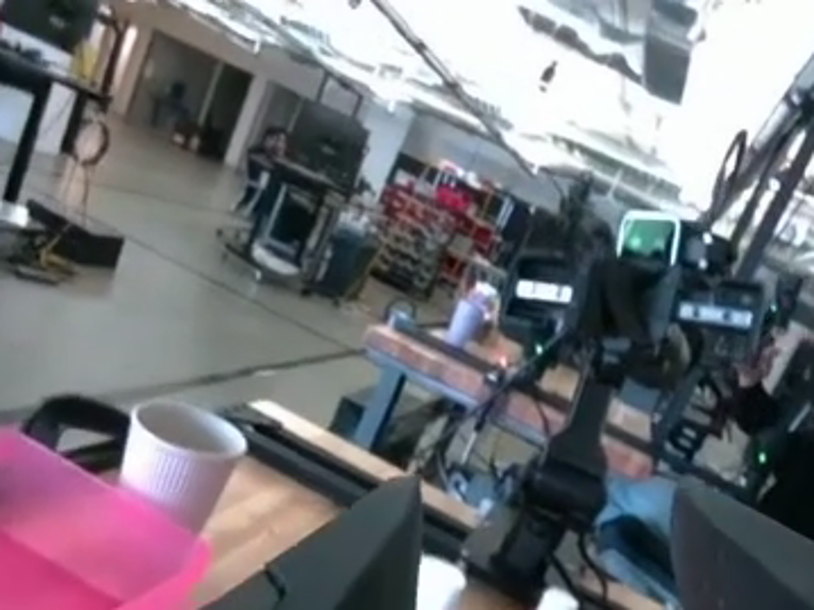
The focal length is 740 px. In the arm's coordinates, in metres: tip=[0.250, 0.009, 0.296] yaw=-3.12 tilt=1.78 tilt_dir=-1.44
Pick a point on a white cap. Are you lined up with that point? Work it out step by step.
White cap: pixel (441, 574)
Spot straight below the gripper: below the image
Offset right in the image: about 0.016 m
Offset up in the image: about 0.261 m
Image right, in the arm's axes = (cos(yaw), sin(yaw)) = (cos(-3.12), sin(-3.12)) = (-1.000, -0.022)
Image up, in the arm's axes = (-sin(yaw), cos(yaw)) = (0.022, -1.000)
Move = offset right * image right + offset up * image up = 0.016 * (-1.000, -0.022) + 0.261 * (0.022, -1.000) = (-0.010, -0.261) m
Goal = tip + move = (0.250, 0.009) + (-0.010, -0.261) = (0.240, -0.252) m
Distance to move = sqrt((-0.010)^2 + (-0.261)^2) = 0.261 m
Lined up (within 0.02 m)? 0.261 >= 0.02, so no
